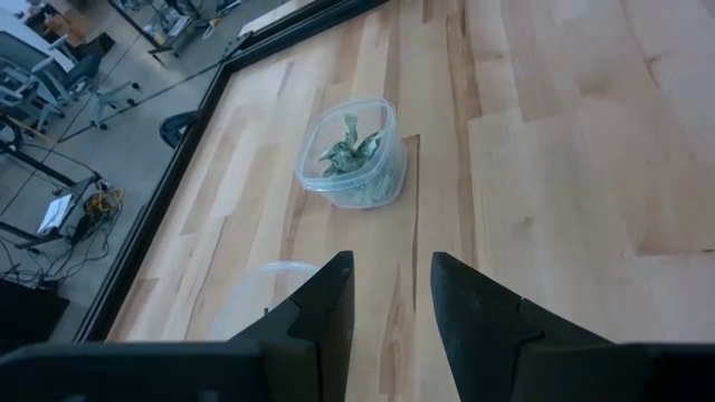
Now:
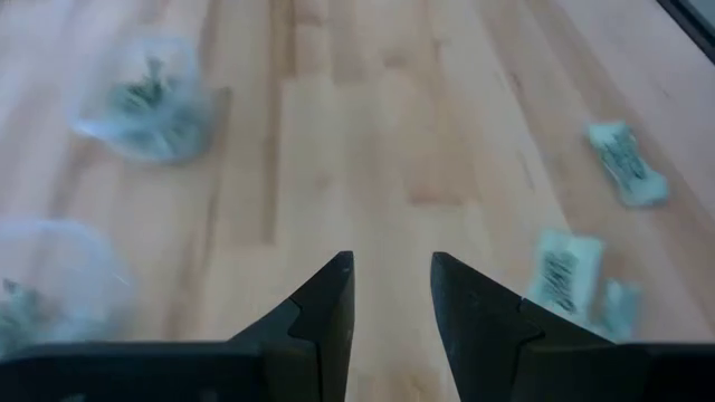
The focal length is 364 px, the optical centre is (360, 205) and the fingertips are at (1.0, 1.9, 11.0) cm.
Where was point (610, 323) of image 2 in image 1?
out of view
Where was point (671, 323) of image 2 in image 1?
out of view
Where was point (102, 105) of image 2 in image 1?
[318, 163]
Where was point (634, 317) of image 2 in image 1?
out of view
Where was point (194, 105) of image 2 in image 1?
[390, 155]
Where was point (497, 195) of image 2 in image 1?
out of view
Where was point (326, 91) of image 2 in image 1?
[517, 127]
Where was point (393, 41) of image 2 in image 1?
[591, 66]
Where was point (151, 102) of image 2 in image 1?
[356, 156]
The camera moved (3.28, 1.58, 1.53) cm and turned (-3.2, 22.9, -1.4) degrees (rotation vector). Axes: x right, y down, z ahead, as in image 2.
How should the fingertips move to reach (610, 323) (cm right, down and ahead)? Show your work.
In image 1: out of view, so can't triangulate
Depth by eye ~ 17.5 cm
Right of the camera ~ 12.2 cm
Down from the camera ~ 5.8 cm
Offset = (right, down, depth) - fingertips = (12.2, 5.8, 17.5) - (1.0, 1.9, 11.0) = (11.2, 3.9, 6.5) cm
Is that point where the fingertips would close? no
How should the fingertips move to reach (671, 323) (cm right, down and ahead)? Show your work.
In image 1: out of view, so can't triangulate
Depth by eye ~ 17.6 cm
Right of the camera ~ 15.3 cm
Down from the camera ~ 5.8 cm
Offset = (right, down, depth) - fingertips = (15.3, 5.8, 17.6) - (1.0, 1.9, 11.0) = (14.3, 3.9, 6.6) cm
Is that point where the fingertips would close? no
